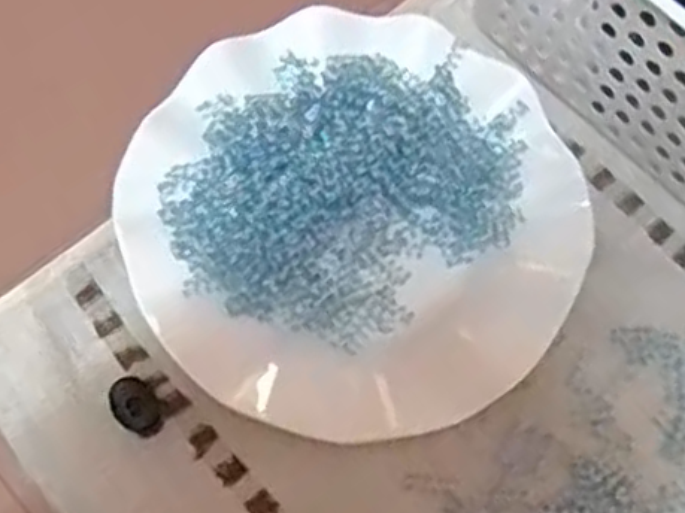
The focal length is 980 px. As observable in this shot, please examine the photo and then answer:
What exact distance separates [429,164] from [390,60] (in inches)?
2.04

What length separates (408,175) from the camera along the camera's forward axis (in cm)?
40.7

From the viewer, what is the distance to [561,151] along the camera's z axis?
410 millimetres

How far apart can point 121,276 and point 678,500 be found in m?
0.241

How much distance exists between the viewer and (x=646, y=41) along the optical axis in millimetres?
357

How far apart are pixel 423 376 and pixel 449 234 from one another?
6.3 centimetres

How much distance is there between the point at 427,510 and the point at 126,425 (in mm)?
121

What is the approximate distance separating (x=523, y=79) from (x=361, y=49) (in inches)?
2.83

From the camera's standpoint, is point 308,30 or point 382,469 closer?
point 382,469

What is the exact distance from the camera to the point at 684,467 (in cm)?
38.9

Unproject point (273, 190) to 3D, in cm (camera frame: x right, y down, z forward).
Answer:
(-2.8, -2.7, 39.5)

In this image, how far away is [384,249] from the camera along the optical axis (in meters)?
0.407

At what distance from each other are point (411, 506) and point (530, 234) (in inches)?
4.77

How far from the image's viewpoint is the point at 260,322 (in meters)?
0.393

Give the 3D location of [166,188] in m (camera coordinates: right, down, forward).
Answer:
(-0.072, -0.028, 0.401)

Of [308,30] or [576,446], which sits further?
[308,30]

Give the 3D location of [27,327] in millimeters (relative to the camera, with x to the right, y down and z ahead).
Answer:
(-127, 29, 397)

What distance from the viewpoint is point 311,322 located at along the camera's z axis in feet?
1.305

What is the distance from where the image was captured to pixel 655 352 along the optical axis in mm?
405

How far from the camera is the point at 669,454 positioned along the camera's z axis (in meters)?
0.390
